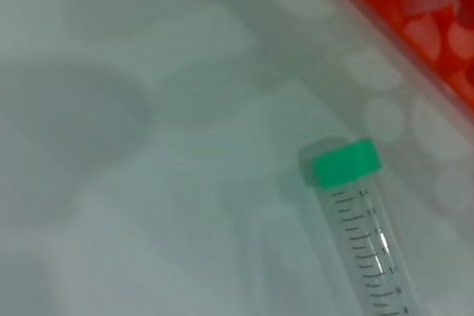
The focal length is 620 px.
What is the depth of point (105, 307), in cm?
18.1
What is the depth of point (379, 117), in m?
0.226
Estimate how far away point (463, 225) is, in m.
0.228
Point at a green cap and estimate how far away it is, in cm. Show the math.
Pixel: (355, 161)
Opposite edges: (316, 175), (377, 153)
Apparent size = √((377 − 316)² + (175 − 153)²) = 65 px
Physical size ≈ 2.1 cm
Depth = focal length × physical size / apparent size = 620 × 2.1 / 65 = 20.0 cm
